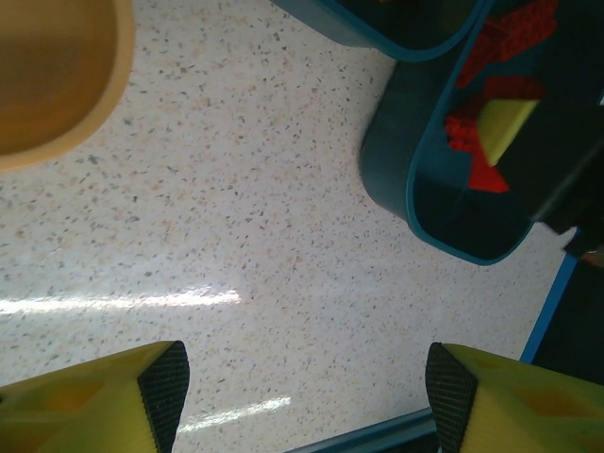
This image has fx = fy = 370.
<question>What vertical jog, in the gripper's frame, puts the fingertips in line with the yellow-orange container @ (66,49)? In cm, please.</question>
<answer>Up 7 cm</answer>
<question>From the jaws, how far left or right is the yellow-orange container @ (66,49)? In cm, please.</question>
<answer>Left 11 cm</answer>
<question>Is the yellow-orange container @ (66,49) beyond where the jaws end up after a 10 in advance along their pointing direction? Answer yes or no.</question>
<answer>No</answer>
